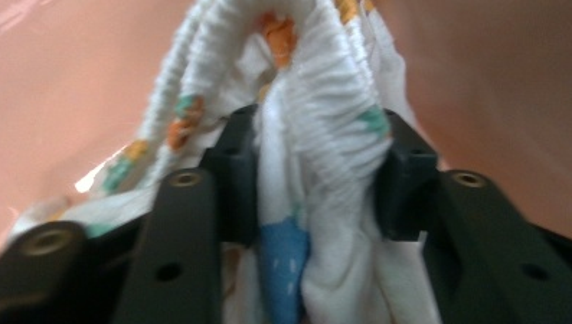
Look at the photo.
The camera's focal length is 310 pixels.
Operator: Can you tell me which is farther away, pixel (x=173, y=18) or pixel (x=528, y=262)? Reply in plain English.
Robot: Pixel (x=173, y=18) sits farther back.
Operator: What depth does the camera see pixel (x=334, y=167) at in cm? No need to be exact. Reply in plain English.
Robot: Estimated at 9 cm.
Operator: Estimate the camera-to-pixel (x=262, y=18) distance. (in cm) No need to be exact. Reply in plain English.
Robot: Its depth is about 10 cm.
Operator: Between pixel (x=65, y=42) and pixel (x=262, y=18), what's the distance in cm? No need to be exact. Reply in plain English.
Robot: Around 7 cm.
